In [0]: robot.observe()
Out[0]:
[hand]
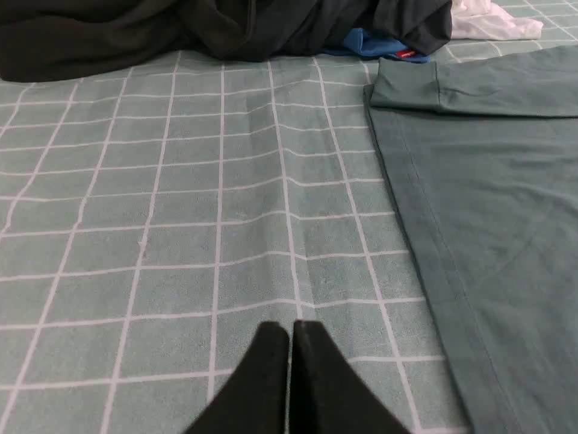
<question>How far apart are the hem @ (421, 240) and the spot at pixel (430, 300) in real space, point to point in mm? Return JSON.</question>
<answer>{"answer_mm": 50}</answer>
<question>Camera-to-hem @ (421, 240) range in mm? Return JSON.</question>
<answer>{"answer_mm": 338}</answer>
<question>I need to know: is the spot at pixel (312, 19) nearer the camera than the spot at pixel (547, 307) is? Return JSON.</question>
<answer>{"answer": false}</answer>
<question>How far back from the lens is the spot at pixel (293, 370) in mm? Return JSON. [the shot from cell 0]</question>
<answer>{"answer_mm": 102}</answer>
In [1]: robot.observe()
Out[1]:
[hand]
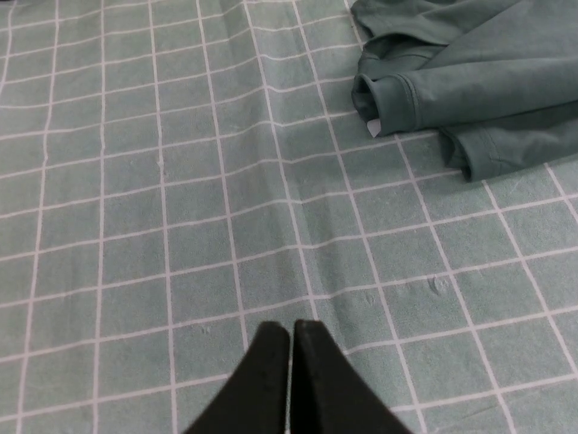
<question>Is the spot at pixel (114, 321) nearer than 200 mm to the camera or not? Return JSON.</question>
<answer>{"answer": false}</answer>
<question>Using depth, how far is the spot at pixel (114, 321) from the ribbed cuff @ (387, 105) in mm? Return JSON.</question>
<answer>{"answer_mm": 239}</answer>
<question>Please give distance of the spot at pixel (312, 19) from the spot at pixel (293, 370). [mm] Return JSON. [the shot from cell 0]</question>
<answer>{"answer_mm": 496}</answer>
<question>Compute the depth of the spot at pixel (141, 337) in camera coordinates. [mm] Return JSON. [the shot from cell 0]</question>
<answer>{"answer_mm": 286}</answer>
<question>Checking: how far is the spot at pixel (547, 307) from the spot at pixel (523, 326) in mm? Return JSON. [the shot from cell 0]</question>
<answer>{"answer_mm": 22}</answer>
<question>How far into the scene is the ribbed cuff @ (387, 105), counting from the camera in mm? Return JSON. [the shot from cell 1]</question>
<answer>{"answer_mm": 386}</answer>
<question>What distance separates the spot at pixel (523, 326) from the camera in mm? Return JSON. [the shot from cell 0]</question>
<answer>{"answer_mm": 286}</answer>
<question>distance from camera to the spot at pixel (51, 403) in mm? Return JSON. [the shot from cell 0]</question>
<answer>{"answer_mm": 255}</answer>
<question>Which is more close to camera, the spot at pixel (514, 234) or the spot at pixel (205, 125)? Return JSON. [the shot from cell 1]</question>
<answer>{"answer": "spot at pixel (514, 234)"}</answer>
